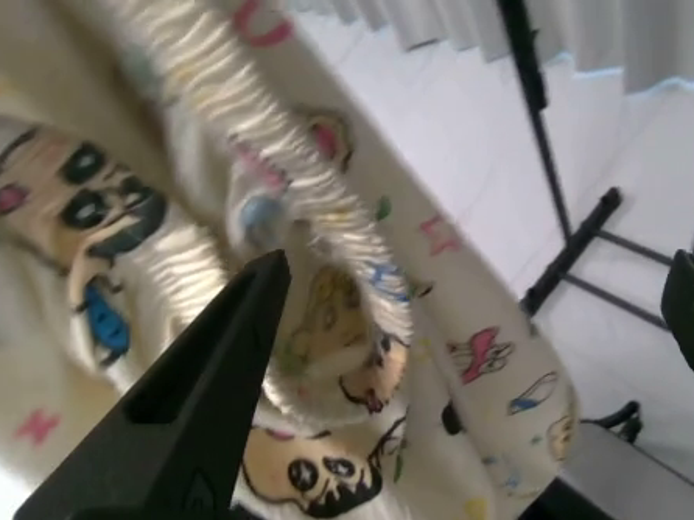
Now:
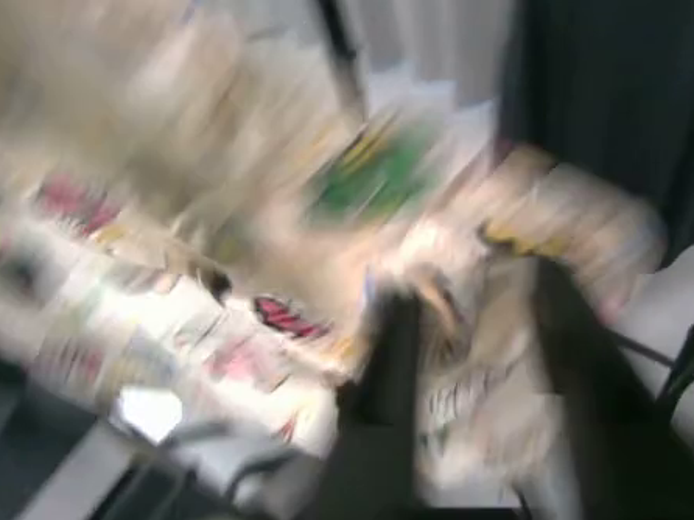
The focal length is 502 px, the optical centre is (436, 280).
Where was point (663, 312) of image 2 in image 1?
out of view
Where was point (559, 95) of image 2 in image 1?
out of view
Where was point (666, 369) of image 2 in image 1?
out of view
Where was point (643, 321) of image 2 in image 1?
out of view
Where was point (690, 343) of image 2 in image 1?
out of view
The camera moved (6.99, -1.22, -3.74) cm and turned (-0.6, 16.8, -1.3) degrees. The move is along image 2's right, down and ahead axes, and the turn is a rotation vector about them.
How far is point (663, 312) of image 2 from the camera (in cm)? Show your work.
Match in image 1: out of view, so can't triangulate
Depth: about 116.4 cm
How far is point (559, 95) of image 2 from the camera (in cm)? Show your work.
Match in image 1: out of view, so can't triangulate
Depth: about 47.5 cm
